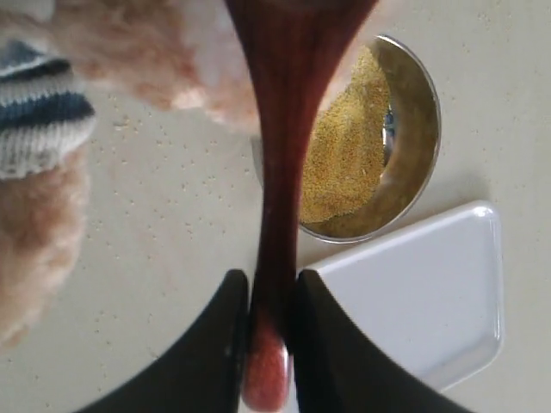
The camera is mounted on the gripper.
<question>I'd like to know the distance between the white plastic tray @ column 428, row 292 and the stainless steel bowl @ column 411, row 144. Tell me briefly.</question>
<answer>Approximately 7.3 inches.</answer>
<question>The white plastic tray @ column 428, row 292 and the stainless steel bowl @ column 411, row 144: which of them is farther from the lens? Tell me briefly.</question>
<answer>The white plastic tray is deeper.</answer>
